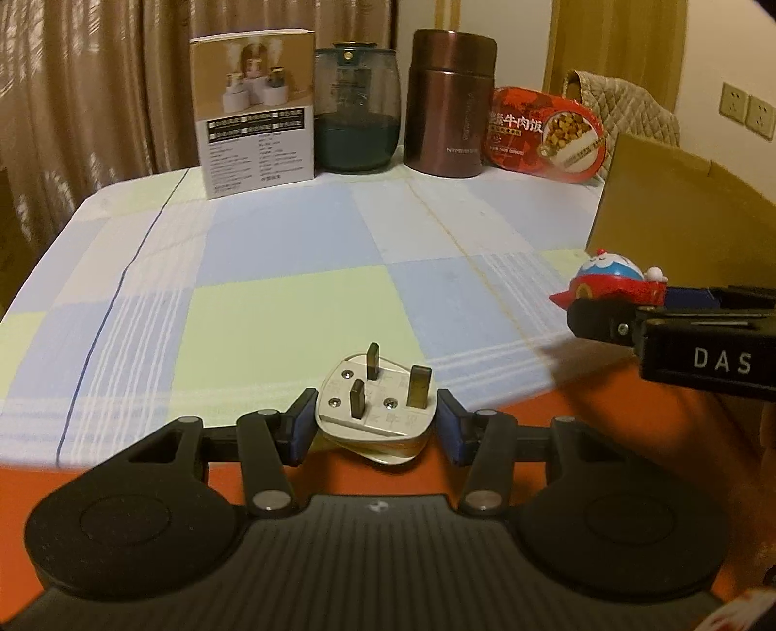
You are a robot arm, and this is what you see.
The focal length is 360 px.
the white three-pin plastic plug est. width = 4.7 cm
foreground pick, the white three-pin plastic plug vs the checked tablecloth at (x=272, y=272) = The white three-pin plastic plug
